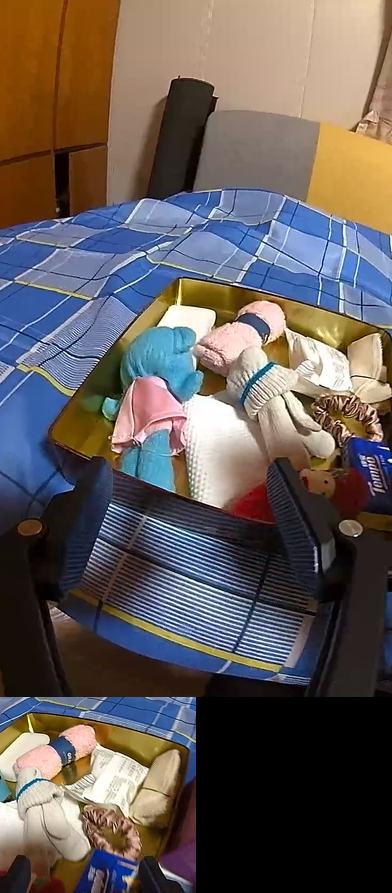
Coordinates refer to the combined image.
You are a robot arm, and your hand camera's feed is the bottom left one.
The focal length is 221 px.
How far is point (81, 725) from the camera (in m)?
0.316
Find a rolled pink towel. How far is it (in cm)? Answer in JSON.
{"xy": [60, 756], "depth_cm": 28.6}
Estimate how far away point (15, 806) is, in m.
0.262
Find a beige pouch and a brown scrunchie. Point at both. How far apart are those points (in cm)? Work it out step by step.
Beige pouch: pixel (157, 790), depth ≈ 25.2 cm
Brown scrunchie: pixel (110, 831), depth ≈ 22.2 cm
Offset in the image plane ≈ 7.4 cm
Depth offset = 25.2 − 22.2 = 3.0 cm
Total distance = √(offset in the image plane² + depth offset²) = √(7.4² + 3.0²) = 8.0 cm
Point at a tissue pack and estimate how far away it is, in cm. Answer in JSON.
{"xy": [100, 890], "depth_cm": 17.6}
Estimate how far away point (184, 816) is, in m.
0.193
